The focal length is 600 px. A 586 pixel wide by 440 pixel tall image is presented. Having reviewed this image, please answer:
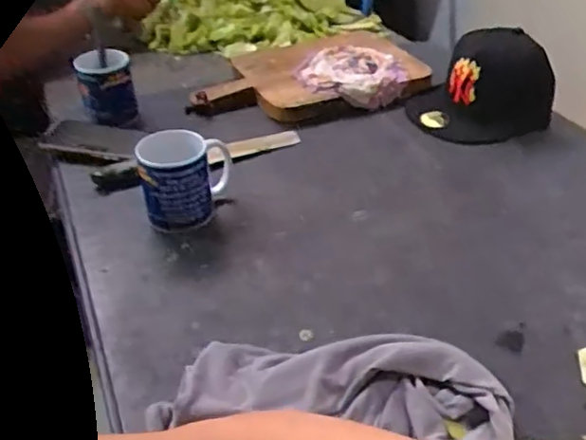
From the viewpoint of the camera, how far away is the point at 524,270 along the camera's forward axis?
0.657 m

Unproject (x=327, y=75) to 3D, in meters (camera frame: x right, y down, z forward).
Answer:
(0.056, -0.235, 0.971)

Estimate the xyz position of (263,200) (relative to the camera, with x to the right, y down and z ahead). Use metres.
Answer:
(-0.038, -0.025, 0.760)

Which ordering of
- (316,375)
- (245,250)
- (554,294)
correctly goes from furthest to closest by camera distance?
(245,250), (554,294), (316,375)

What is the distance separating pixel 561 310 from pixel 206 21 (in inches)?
35.84

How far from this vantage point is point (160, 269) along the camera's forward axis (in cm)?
66.0

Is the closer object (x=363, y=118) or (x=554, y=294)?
(x=554, y=294)

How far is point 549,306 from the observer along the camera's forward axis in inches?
23.82

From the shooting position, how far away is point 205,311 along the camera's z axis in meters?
0.608

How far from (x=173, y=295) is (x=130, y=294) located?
0.046 metres

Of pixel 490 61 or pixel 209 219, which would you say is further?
pixel 490 61

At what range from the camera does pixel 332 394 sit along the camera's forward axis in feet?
1.604

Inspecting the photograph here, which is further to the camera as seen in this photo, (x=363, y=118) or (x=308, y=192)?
(x=363, y=118)

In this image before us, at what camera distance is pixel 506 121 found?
88.2cm

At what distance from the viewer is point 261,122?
3.029 feet

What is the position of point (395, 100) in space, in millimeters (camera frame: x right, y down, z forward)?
(163, -188, 944)

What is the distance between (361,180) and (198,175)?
0.235 meters

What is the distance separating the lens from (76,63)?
882 millimetres

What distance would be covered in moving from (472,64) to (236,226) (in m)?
0.423

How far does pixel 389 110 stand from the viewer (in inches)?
36.63

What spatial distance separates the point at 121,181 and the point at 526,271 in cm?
51.3

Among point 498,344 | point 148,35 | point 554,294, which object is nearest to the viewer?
point 498,344

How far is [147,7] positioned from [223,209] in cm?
67.0
